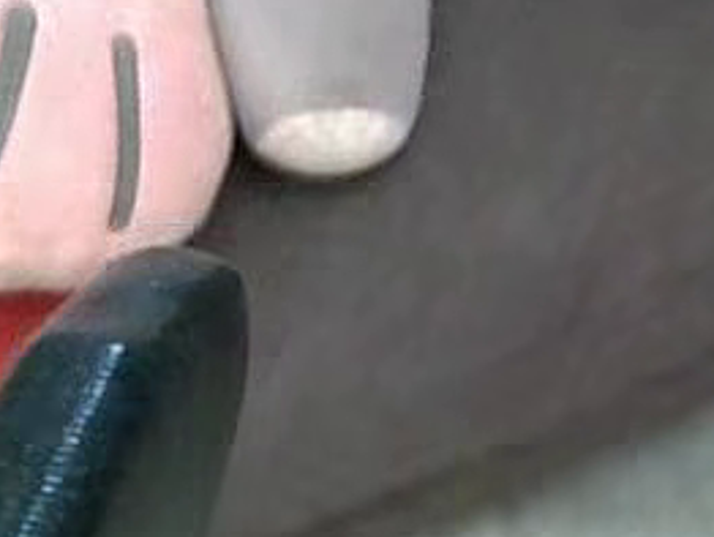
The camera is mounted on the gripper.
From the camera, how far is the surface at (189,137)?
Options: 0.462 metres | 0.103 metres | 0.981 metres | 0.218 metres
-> 0.462 metres
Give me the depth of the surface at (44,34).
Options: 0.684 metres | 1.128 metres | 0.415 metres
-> 0.415 metres
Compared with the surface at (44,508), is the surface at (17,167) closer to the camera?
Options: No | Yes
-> No
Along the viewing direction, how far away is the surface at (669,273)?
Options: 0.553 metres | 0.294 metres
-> 0.553 metres
